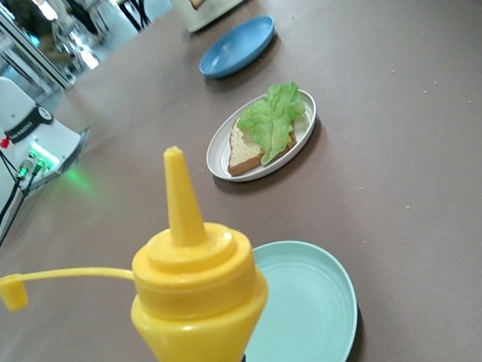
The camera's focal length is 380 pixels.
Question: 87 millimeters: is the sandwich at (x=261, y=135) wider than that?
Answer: yes

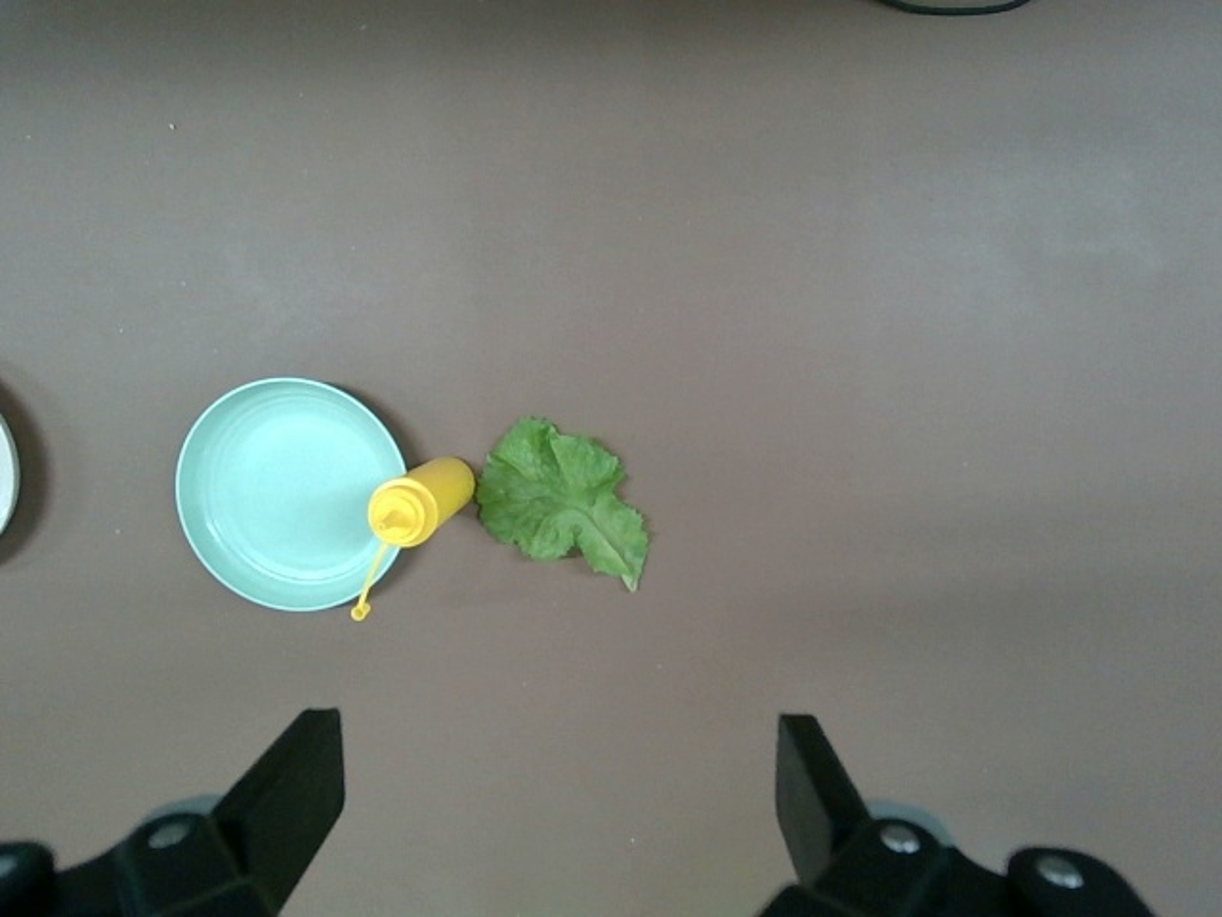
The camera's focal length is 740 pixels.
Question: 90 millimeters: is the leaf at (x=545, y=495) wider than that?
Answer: yes

